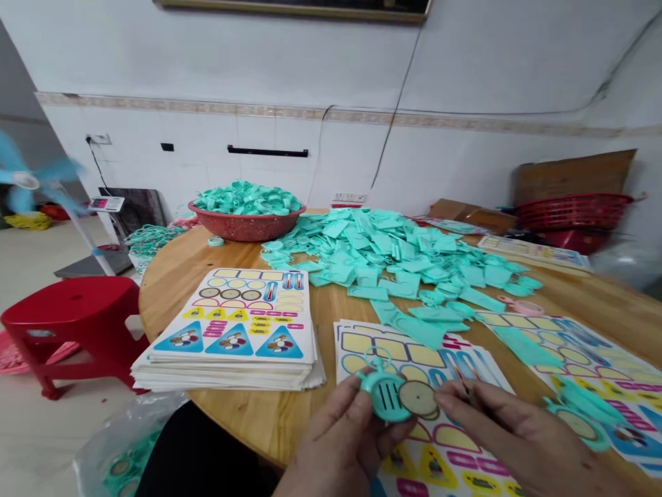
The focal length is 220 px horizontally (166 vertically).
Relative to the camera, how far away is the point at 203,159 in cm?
144.5

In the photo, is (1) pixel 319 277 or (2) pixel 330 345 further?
(1) pixel 319 277

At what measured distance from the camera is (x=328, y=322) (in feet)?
1.257

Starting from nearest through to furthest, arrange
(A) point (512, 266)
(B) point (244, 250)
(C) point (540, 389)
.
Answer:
1. (C) point (540, 389)
2. (B) point (244, 250)
3. (A) point (512, 266)

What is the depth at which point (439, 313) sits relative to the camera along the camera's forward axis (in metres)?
0.447

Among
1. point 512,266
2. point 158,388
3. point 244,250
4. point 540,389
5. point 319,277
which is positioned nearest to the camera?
point 158,388

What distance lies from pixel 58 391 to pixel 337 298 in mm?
1279

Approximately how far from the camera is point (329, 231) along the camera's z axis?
0.669 metres

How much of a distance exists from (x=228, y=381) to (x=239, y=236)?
500 millimetres

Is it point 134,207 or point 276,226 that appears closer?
point 276,226

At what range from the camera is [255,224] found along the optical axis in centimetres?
60.4

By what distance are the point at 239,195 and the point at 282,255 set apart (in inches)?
11.19

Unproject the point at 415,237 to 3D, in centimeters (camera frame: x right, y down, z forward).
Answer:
(25.2, -4.6, 72.3)

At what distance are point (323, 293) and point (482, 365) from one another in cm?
28.5

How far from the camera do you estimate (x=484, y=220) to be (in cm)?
149.2

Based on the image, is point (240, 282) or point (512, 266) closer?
point (240, 282)

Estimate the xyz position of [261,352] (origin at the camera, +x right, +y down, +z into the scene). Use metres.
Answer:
(-0.093, 0.182, 0.266)

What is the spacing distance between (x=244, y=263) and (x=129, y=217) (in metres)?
1.710

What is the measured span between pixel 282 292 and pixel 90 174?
6.495ft

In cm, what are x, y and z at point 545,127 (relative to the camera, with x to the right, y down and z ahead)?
(132.6, -100.7, 164.0)

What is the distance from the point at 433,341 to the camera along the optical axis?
1.209 feet

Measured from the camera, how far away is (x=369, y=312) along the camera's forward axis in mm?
434

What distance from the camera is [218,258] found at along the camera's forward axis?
0.551 m
